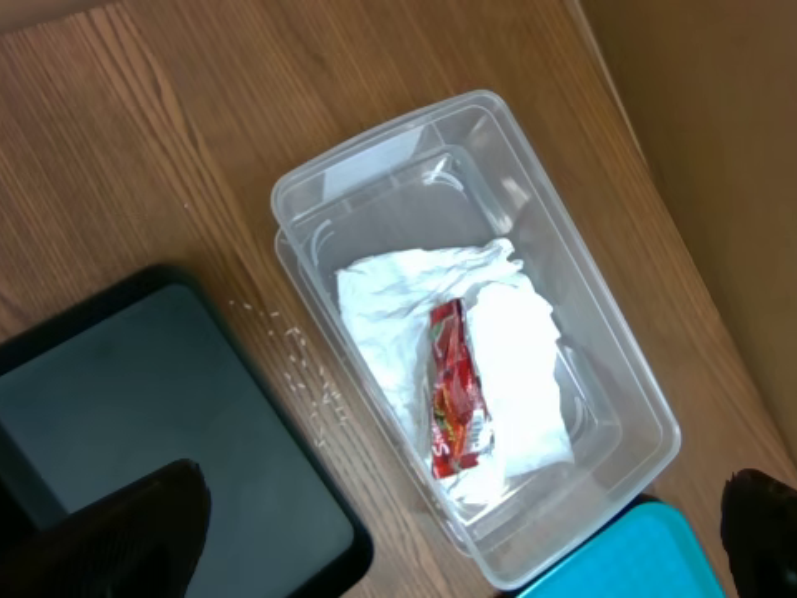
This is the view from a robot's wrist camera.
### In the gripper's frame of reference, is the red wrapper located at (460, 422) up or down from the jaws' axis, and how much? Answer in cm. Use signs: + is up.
-19.2

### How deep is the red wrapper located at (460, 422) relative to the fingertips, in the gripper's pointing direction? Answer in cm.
25.8

